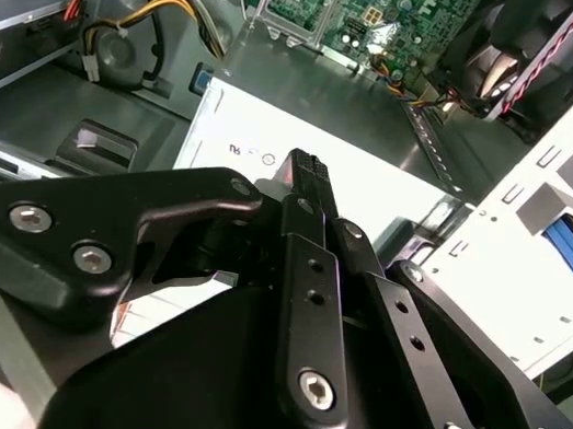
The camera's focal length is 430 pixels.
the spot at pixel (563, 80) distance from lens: 0.18 m
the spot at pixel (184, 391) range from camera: 0.06 m
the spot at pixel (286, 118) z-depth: 0.20 m
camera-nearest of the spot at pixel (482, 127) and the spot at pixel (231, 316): the spot at pixel (231, 316)
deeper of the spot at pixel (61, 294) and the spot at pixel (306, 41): the spot at pixel (306, 41)
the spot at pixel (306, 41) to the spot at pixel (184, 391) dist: 0.27 m
